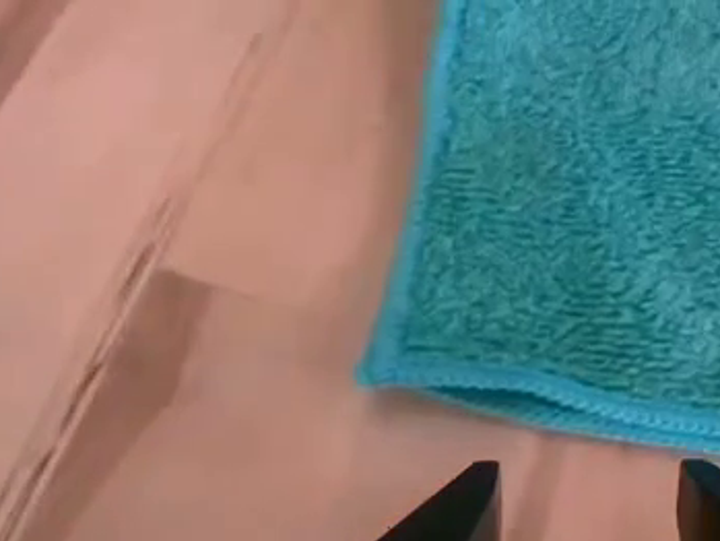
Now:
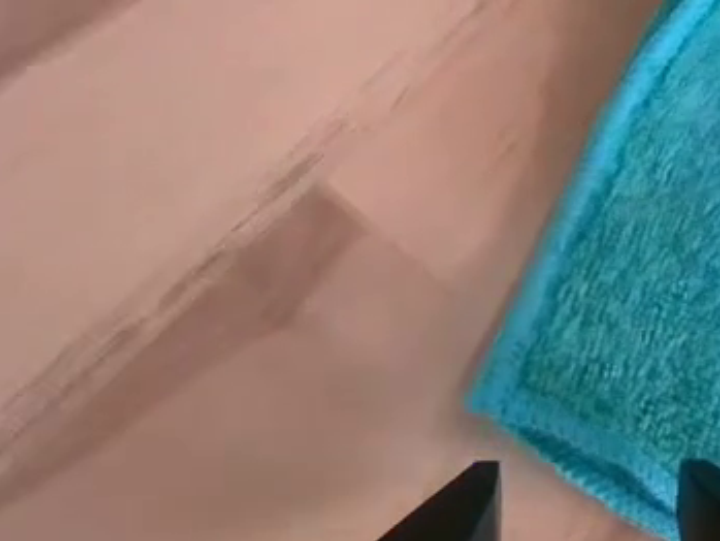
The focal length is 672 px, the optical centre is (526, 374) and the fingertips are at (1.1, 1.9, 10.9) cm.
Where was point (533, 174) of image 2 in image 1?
[374, 166]
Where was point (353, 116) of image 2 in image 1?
[171, 197]
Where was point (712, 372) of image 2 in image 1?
[601, 276]
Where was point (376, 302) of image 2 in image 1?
[246, 348]
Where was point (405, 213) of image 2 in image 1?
[246, 262]
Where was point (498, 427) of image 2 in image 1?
[395, 392]
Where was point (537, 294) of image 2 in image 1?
[407, 264]
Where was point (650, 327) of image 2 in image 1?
[527, 256]
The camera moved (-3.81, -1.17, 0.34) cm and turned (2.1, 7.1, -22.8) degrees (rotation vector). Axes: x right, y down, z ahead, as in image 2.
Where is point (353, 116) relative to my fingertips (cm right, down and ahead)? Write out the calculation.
Same point in image 1: (171, 197)
Lens distortion: small
Corrected for the turn = (171, 197) rotated by (-2.1, -7.1, 22.8) degrees = (165, 64)
Disparity in x = 165 - 353 = -188 px
Pixels from centre = 165 - 526 = -361 px
Depth = (focal length · move right - pixels from centre · move ahead) / disparity = (672 · (-3.81) - (-361) · 0.34) / (-188) = (-2560.32 - (-122.74)) / (-188) = -2437.58 / (-188) = 13.0 cm
Right of the camera = (x - centre x) · depth / focal length = (353 - 526) · 13.0 / 672 = -3.3 cm
Down from the camera = (y - centre y) · depth / focal length = (116 - 374) · 13.0 / 672 = -5.0 cm
From the fingertips = (right, down, depth) - fingertips = (-3.3, -5.0, 13.0) - (1.1, 1.9, 10.9) = (-4.4, -6.9, 2.1) cm
Between the fingers? no
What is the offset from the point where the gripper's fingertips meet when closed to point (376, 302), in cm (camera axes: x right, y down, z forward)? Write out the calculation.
Same point in image 1: (246, 348)
Lens distortion: small
Corrected for the turn = (246, 348) rotated by (-2.1, -7.1, 22.8) degrees = (176, 242)
Disparity in x = 176 - 376 = -200 px
Pixels from centre = 176 - 526 = -350 px
Depth = (focal length · move right - pixels from centre · move ahead) / disparity = (672 · (-3.81) - (-350) · 0.34) / (-200) = (-2560.32 - (-119)) / (-200) = -2441.32 / (-200) = 12.2 cm
Right of the camera = (x - centre x) · depth / focal length = (376 - 526) · 12.2 / 672 = -2.7 cm
Down from the camera = (y - centre y) · depth / focal length = (302 - 374) · 12.2 / 672 = -1.3 cm
From the fingertips = (right, down, depth) - fingertips = (-2.7, -1.3, 12.2) - (1.1, 1.9, 10.9) = (-3.8, -3.2, 1.3) cm
Between the fingers? no
